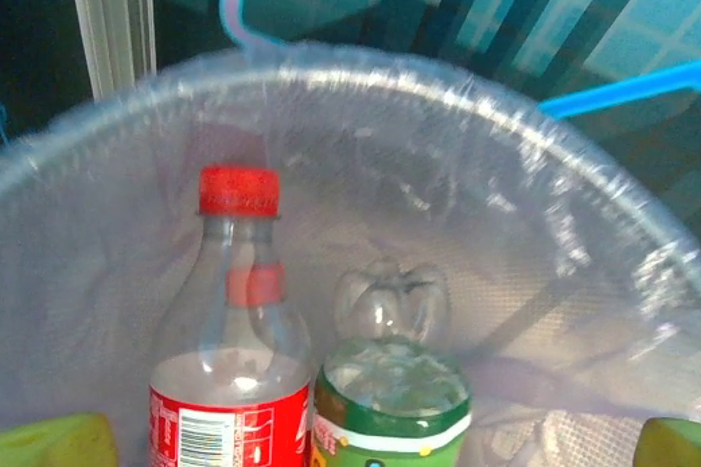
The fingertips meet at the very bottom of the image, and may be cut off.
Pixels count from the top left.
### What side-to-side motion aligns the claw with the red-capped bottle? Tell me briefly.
Roughly 2 in left.

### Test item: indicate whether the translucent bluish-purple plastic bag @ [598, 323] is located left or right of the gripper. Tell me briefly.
Looks like right.

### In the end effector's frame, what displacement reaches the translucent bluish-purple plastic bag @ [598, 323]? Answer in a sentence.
It's 4 in right, 2 in down and 5 in forward in the gripper's frame.

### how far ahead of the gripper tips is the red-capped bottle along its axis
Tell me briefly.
Still 3 in.

